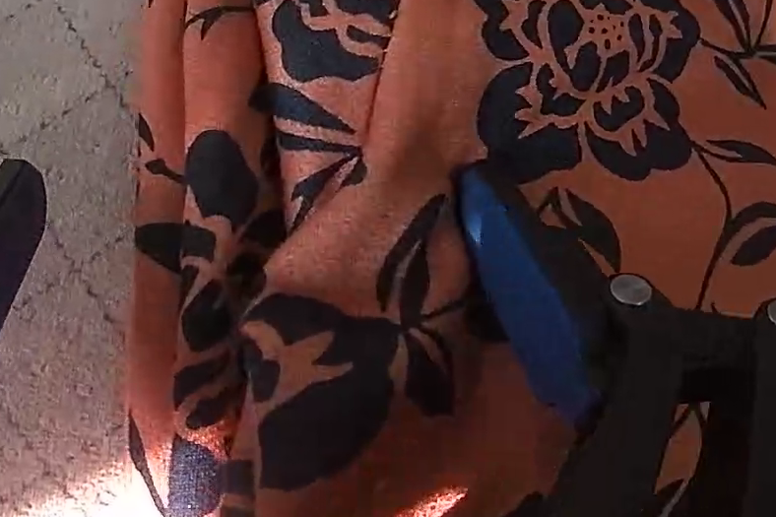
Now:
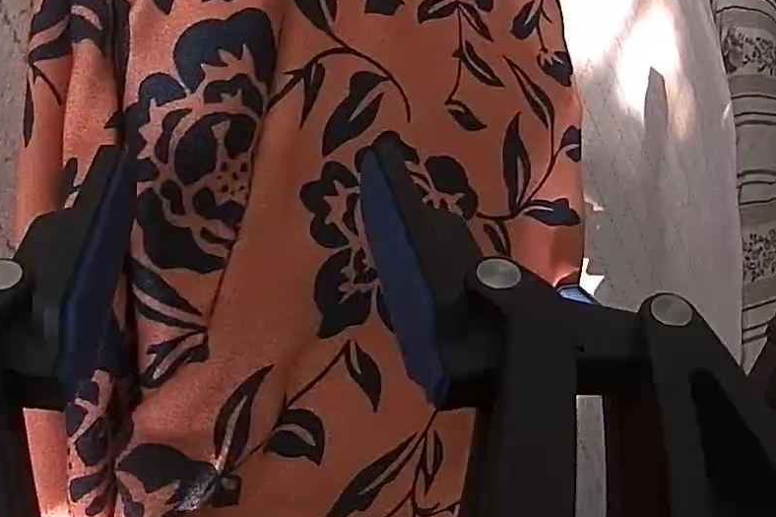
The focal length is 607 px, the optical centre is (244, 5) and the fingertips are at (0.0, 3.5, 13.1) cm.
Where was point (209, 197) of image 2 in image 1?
out of view
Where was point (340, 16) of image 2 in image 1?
out of view
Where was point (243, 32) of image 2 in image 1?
out of view
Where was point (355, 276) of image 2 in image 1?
[541, 102]
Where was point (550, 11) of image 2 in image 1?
out of view
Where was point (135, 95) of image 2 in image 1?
out of view
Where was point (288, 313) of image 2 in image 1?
[465, 130]
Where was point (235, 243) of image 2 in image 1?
[391, 40]
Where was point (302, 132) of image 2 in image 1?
out of view
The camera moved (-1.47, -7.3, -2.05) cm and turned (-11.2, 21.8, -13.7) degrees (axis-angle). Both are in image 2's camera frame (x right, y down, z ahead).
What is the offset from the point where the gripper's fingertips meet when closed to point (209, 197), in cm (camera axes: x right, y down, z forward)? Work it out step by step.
Same point in image 1: out of view, so can't triangulate
Estimated depth ≈ 14.2 cm
Right of the camera ≈ -0.8 cm
Down from the camera ≈ 4.7 cm
Offset = (right, down, depth) - fingertips = (-0.8, 4.7, 14.2) - (0.0, 3.5, 13.1) = (-0.8, 1.2, 1.1) cm
Is that point where the fingertips would close? maybe
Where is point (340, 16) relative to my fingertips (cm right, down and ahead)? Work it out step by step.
Same point in image 1: out of view, so can't triangulate
Estimated depth ≈ 18.9 cm
Right of the camera = (x - centre x) × depth / focal length = (340 - 244) × 18.9 / 607 = 3.0 cm
Down from the camera = (y - centre y) × depth / focal length = (16 - 5) × 18.9 / 607 = 0.3 cm
Offset = (right, down, depth) - fingertips = (3.0, 0.3, 18.9) - (0.0, 3.5, 13.1) = (3.0, -3.2, 5.8) cm
Is that point where the fingertips would close? no
